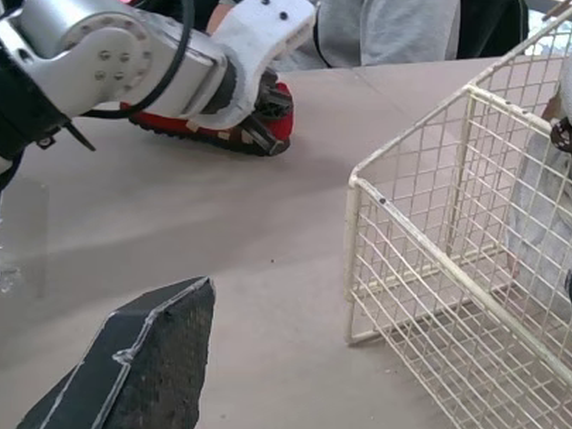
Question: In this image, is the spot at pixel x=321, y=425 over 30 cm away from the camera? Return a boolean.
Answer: False

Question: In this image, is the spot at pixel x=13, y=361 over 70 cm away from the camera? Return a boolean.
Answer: False

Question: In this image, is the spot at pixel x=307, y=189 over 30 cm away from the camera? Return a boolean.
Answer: True

